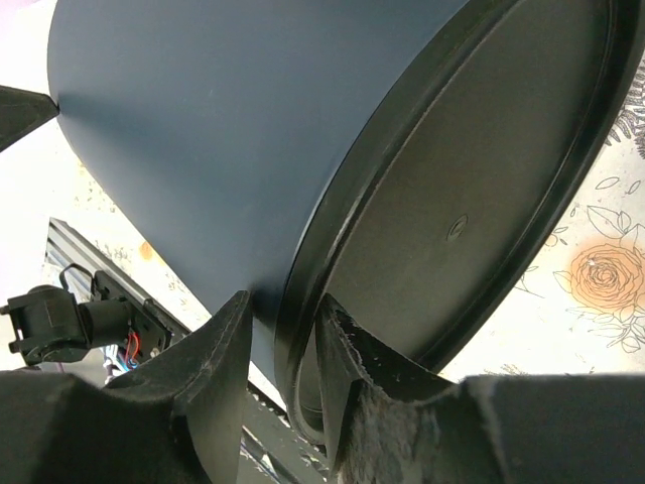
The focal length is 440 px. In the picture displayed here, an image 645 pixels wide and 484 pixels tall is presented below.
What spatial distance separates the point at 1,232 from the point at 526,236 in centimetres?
79.6

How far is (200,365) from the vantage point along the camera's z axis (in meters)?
0.081

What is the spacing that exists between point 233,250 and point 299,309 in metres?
0.033

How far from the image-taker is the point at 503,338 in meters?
0.315

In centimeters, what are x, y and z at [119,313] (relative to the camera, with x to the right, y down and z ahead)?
(-27.3, 9.5, 56.2)

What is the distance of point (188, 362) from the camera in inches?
3.25

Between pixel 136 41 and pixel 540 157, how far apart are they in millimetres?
193

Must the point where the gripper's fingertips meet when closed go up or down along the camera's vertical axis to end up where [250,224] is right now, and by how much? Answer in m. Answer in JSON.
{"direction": "up", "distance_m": 0.025}

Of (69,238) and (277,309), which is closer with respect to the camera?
(277,309)

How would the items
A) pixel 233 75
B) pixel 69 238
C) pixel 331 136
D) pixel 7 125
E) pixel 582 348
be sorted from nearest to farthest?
pixel 331 136 < pixel 233 75 < pixel 7 125 < pixel 582 348 < pixel 69 238

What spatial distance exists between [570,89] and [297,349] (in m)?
0.167

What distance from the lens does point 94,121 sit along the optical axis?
202 mm

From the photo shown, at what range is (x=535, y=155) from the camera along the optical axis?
217 mm

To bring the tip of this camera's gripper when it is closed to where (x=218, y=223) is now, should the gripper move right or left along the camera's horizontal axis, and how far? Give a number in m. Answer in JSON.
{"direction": "left", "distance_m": 0.022}

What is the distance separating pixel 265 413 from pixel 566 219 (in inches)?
12.89

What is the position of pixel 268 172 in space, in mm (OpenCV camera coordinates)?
(-16, -20, 127)

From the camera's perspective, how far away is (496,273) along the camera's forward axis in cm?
27.2

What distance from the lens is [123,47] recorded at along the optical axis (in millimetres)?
176

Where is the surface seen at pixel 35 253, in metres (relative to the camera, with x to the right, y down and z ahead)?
(-0.530, 0.021, 0.757)

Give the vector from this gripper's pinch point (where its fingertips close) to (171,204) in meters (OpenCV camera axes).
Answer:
(-0.044, -0.035, 0.015)

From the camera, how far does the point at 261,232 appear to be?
13.1 cm

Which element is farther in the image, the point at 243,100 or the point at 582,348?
the point at 582,348

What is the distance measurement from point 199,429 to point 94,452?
0.027 m

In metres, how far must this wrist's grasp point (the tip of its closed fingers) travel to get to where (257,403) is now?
0.343

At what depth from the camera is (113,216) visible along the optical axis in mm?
619

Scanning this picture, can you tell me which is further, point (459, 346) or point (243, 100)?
point (459, 346)

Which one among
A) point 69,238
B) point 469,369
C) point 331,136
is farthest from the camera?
point 69,238
